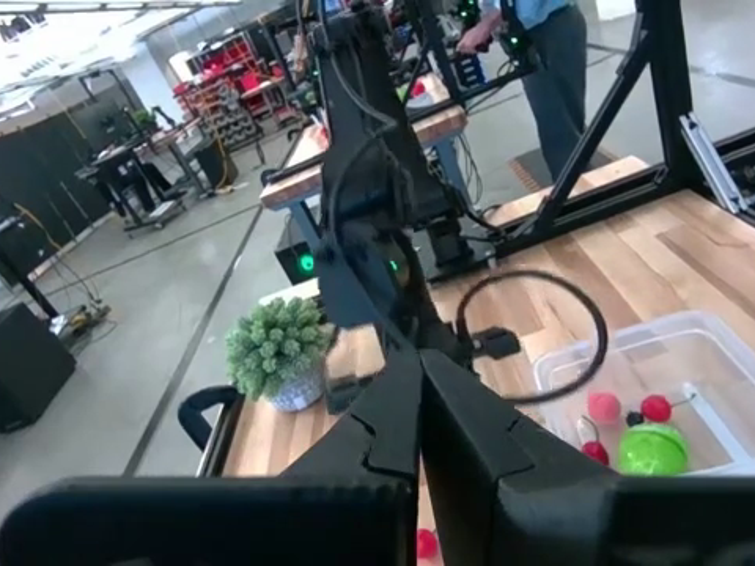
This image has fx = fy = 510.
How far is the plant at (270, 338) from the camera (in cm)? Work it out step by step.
Real span ≈ 9.8 cm
Edge pixels: (253, 312), (297, 377)
Apparent span = √((297 - 253)² + (377 - 312)²) = 78 px
Depth = focal length × real span / apparent span = 510 × 9.8 / 78 = 64.1 cm
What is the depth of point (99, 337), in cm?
331.0
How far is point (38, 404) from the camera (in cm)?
272.3
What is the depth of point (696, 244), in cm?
62.9
